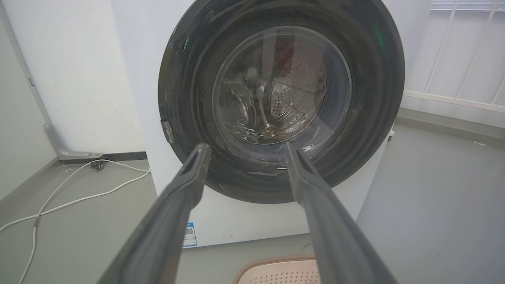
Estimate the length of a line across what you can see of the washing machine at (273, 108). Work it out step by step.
True size ≈ 54.9 cm
Edges: (140, 125), (401, 93)
Size in the image = √((401 − 140)² + (125 − 93)²) = 263 px
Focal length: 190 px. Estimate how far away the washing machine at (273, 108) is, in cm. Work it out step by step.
Depth = focal length × true size / size in the image = 190 × 54.9 / 263 = 39.7 cm
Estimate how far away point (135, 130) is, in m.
1.036
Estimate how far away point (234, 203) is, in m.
0.535
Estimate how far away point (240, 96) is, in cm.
44.6
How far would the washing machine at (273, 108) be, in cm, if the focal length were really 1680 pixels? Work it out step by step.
Depth = focal length × true size / size in the image = 1680 × 54.9 / 263 = 350.7 cm
